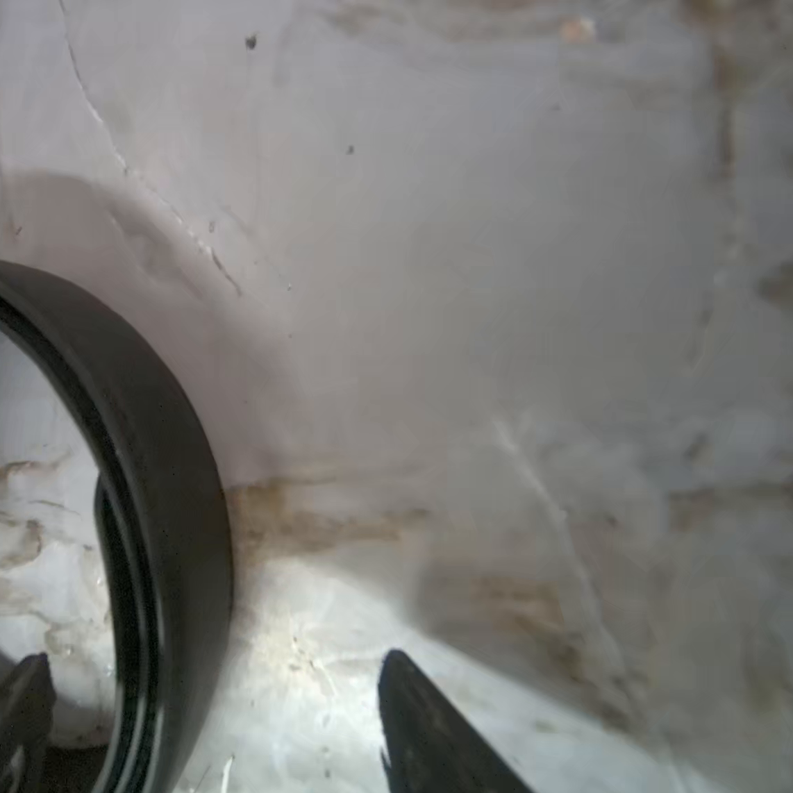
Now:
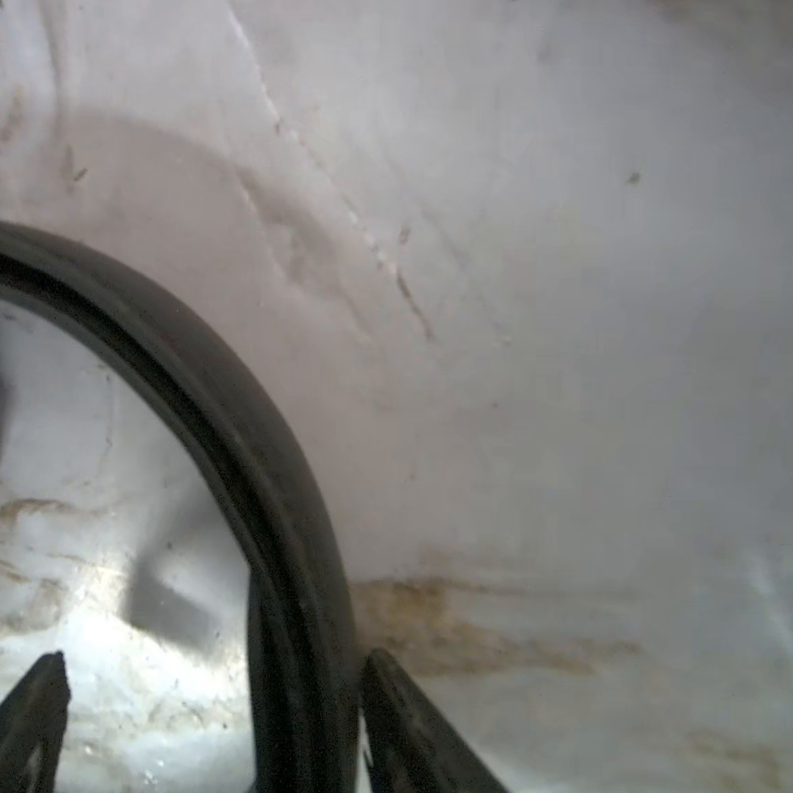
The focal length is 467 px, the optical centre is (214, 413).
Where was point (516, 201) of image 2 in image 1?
[278, 184]
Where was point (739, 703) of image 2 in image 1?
[513, 548]
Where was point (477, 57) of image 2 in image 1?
[236, 94]
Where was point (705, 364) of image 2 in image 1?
[427, 275]
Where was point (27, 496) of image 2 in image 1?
[12, 460]
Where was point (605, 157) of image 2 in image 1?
[329, 140]
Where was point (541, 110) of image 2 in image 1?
[282, 119]
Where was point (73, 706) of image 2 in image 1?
[56, 618]
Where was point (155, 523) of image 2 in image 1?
[90, 466]
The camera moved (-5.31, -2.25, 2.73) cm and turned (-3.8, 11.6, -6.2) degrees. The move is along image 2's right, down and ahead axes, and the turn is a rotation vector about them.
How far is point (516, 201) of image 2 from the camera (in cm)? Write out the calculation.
Match in image 1: (278, 184)
Lens distortion: small, but non-square pixels can throw off triangulation
Depth ~ 8.0 cm
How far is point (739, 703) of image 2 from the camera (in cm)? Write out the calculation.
Match in image 1: (513, 548)
Lens distortion: small, but non-square pixels can throw off triangulation
Depth ~ 8.1 cm
